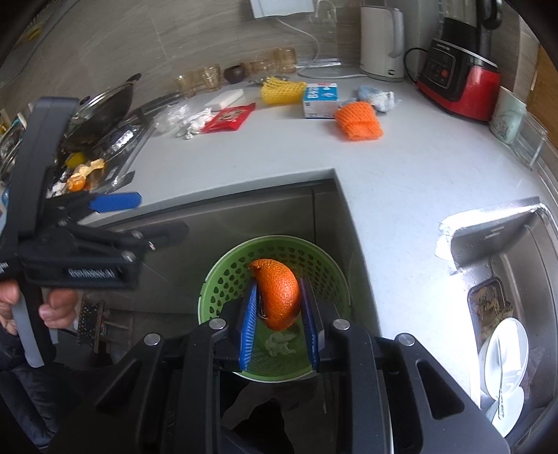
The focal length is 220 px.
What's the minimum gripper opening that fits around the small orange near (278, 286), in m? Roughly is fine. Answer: 0.02 meters
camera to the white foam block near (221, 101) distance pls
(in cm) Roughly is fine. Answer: 45 centimeters
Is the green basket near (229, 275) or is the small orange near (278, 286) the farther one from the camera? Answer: the green basket
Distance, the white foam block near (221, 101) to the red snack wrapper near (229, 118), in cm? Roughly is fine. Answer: 11 centimeters
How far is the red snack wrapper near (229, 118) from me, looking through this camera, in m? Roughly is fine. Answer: 0.40 meters
